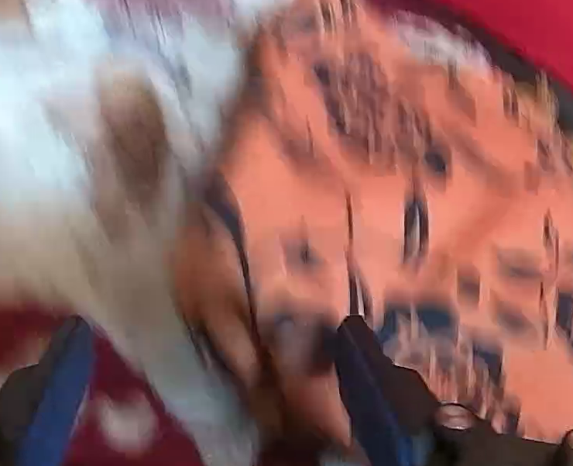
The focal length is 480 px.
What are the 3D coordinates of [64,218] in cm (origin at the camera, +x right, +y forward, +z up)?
(-6.6, 13.1, 0.4)

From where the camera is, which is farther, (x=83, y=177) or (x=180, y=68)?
(x=180, y=68)

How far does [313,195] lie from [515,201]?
105 millimetres

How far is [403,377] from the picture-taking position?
9.5 centimetres

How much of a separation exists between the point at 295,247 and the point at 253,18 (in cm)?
16.9

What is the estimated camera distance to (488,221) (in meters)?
0.183

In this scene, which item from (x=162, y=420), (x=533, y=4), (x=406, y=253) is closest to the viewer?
(x=162, y=420)

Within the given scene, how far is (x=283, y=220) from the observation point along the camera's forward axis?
0.143 m

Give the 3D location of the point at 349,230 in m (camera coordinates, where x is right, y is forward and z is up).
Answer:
(0.020, 0.152, 0.001)

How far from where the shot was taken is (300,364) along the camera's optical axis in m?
0.121

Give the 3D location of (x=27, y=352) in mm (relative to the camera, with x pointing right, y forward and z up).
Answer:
(-65, 107, -32)

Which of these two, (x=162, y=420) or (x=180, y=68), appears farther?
(x=180, y=68)

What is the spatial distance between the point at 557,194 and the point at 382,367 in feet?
0.563

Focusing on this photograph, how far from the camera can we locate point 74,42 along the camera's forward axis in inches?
6.34

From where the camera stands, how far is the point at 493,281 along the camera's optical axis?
16.5 centimetres

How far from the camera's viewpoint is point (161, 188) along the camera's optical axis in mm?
159

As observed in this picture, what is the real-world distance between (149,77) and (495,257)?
15.5 cm

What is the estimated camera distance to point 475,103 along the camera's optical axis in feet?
0.796

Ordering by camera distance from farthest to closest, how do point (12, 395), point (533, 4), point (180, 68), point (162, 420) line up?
point (533, 4) > point (180, 68) > point (162, 420) > point (12, 395)

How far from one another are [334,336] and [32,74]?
0.434 ft

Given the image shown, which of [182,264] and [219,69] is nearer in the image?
[182,264]

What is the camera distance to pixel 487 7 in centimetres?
42.3

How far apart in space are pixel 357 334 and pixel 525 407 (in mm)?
79
